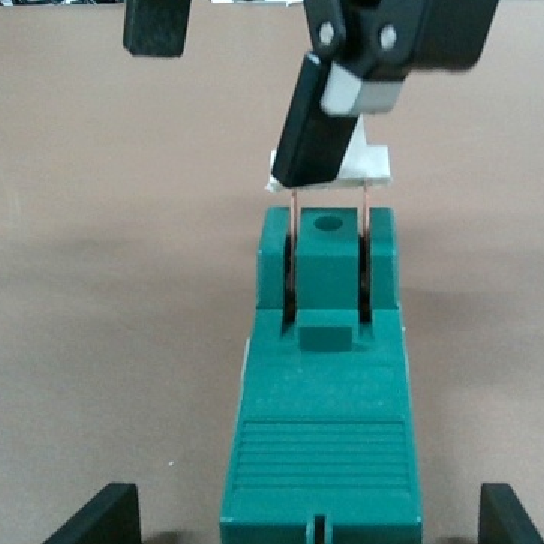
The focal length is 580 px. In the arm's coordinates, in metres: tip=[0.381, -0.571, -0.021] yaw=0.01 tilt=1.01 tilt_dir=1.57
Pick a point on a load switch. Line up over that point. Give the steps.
Load switch: pixel (319, 426)
Where the gripper would land: (306, 516)
Offset right in the image ~ 0.005 m
Offset up in the image ~ -0.002 m
Image right, in the arm's axes = (cos(yaw), sin(yaw)) = (cos(0.01), sin(0.01)) = (1.000, 0.010)
Image up, in the arm's axes = (-sin(yaw), cos(yaw)) = (-0.010, 1.000)
Move = offset right * image right + offset up * image up = 0.005 * (1.000, 0.010) + (-0.002) * (-0.010, 1.000) = (0.005, -0.002) m
New position = tip + move = (0.381, -0.571) + (0.005, -0.002) = (0.386, -0.573) m
Distance to move = sqrt(0.005**2 + (-0.002)**2) = 0.005 m
Lined up before the move (within 0.02 m)? 0.005 < 0.02, so yes
